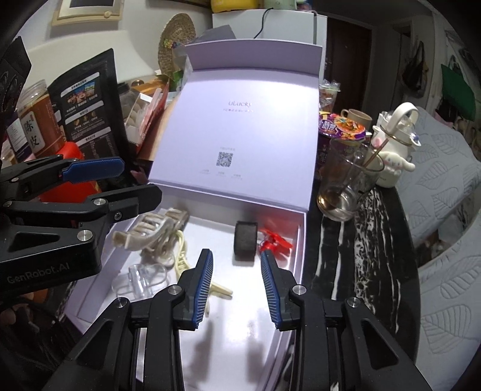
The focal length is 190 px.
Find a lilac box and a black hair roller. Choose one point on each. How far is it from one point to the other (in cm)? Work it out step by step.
Lilac box: pixel (302, 237), depth ≈ 18.5 cm
Black hair roller: pixel (245, 240), depth ≈ 20.0 cm
Gap in the image plane ≈ 6.0 cm
Depth gap = 20.0 − 18.5 = 1.5 cm
Total distance = √(gap in the image plane² + depth gap²) = √(6.0² + 1.5²) = 6.2 cm
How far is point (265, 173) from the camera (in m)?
0.21
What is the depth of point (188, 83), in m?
0.26
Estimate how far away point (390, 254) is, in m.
0.21
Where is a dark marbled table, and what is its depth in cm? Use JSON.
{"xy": [369, 258], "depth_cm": 21.3}
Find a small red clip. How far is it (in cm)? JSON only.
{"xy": [274, 240], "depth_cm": 21.8}
